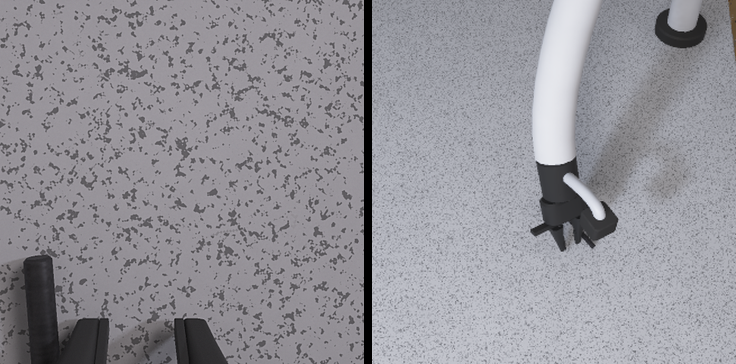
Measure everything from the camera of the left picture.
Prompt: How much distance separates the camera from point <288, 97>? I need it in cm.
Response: 10.5 centimeters

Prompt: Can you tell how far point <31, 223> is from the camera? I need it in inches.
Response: 3.6 inches

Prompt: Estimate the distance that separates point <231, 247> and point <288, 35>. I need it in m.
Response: 0.058 meters

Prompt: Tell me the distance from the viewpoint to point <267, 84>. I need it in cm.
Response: 10.4 centimeters

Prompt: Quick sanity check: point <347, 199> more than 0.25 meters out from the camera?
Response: No

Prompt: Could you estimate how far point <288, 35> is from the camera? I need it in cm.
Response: 10.5 centimeters

